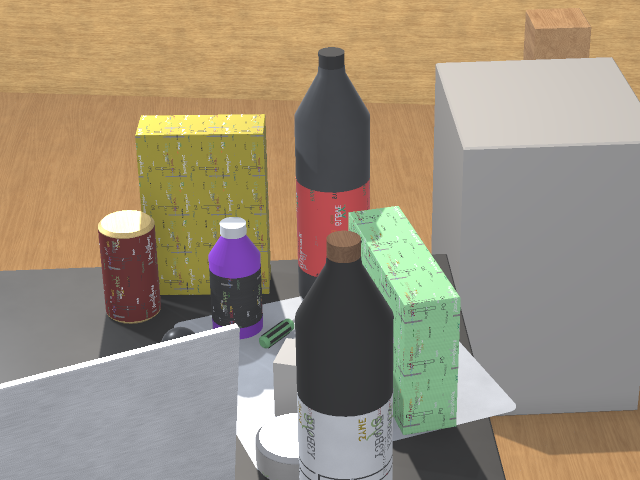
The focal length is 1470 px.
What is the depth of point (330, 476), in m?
1.344
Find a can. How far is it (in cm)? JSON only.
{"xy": [129, 266], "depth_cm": 171.1}
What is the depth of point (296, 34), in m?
4.634
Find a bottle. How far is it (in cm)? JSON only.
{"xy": [329, 162], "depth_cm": 168.5}
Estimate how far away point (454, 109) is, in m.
3.044
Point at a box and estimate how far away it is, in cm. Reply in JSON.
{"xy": [202, 191], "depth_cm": 174.1}
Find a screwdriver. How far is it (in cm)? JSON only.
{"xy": [276, 333], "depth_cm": 170.1}
